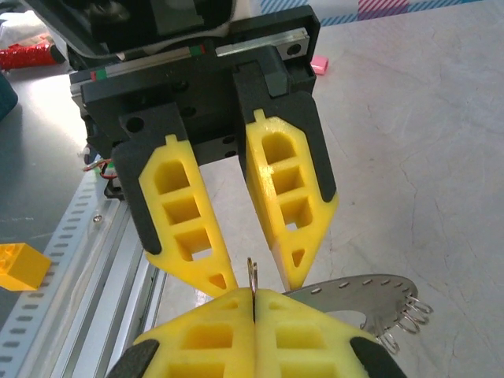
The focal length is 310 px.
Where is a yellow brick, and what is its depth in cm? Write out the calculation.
Pixel: (24, 265)
Opposite edges: (25, 243), (25, 290)
Size in the image = 290 - 243 = 47 px
Real size ≈ 4.6 cm
Depth = focal length * real size / size in the image = 310 * 4.6 / 47 = 30.3 cm
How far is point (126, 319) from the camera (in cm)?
26.9
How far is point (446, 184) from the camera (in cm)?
28.8
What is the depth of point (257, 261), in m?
0.278
